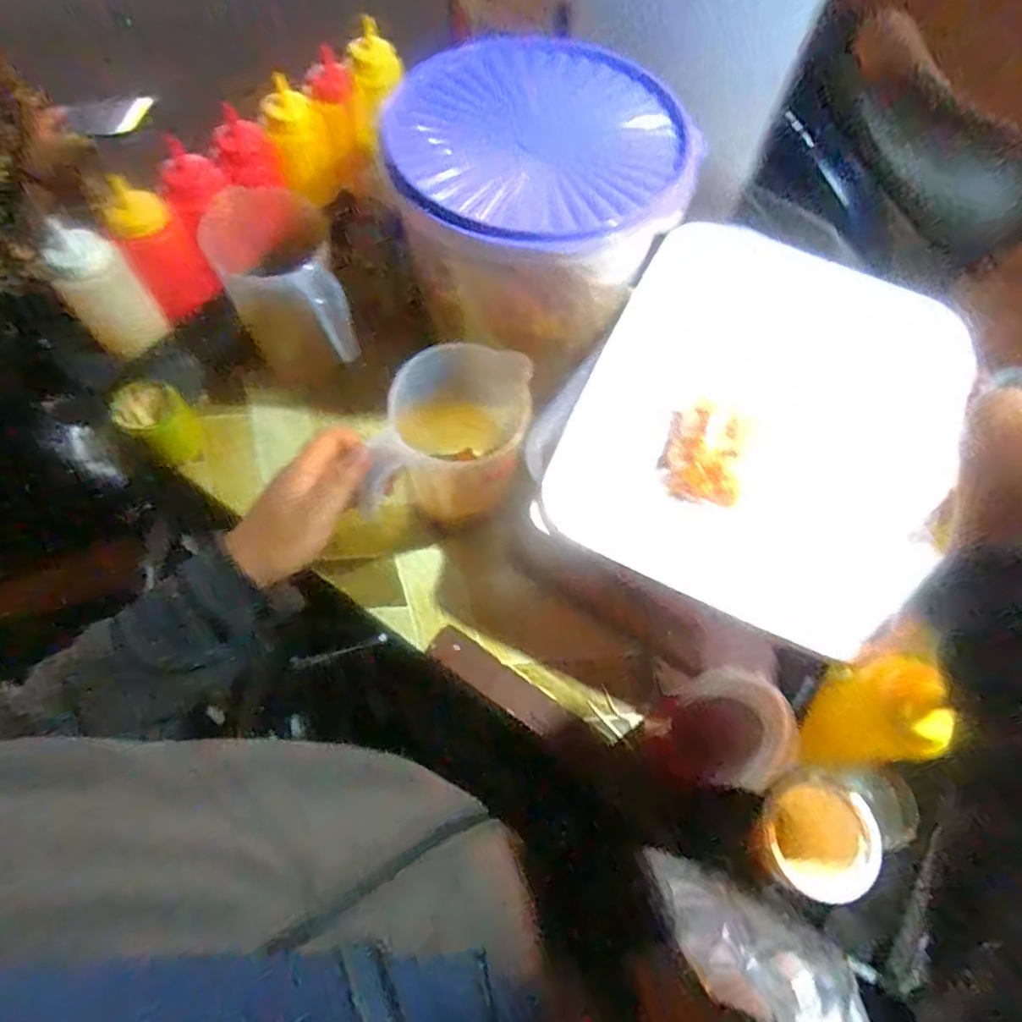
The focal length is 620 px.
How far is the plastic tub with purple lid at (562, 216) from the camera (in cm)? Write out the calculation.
Edges: (378, 148), (704, 148)
Real size: about 29.7 cm
Size in pixels = 704 - 378 = 326 px
Distance from the camera = focal length * real size / size in pixels = 620 * 29.7 / 326 = 56.5 cm
